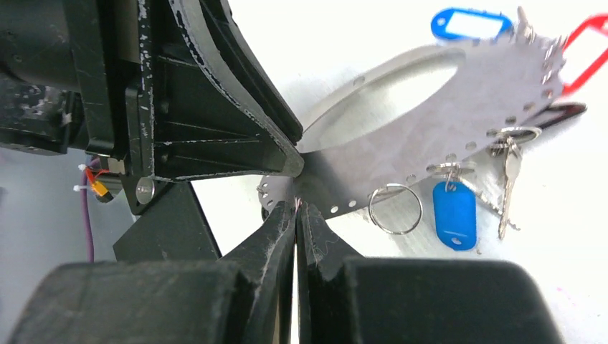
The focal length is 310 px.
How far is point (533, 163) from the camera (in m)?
0.17
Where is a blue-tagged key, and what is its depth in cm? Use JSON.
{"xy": [459, 23], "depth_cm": 20.1}
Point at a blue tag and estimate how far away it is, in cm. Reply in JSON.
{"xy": [452, 201], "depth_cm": 18.4}
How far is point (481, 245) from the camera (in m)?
0.18
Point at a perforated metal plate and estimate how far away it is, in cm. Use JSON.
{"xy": [499, 89], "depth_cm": 17.9}
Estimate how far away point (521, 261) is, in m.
0.17
